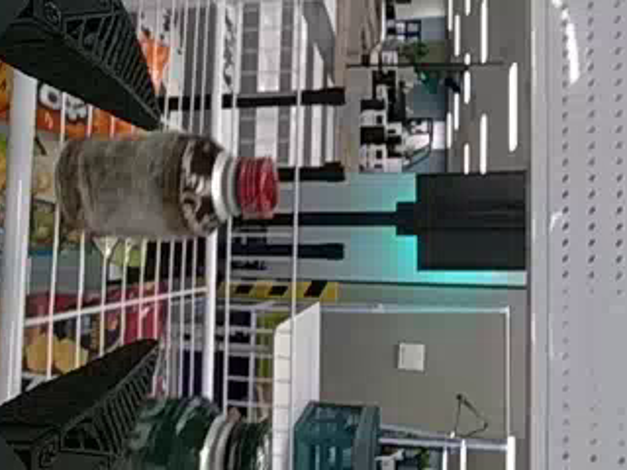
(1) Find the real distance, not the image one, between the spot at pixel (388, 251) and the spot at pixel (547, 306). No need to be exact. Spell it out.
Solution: one hundred seventy-two centimetres
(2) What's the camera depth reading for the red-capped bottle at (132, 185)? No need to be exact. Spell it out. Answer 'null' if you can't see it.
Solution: twenty-six centimetres
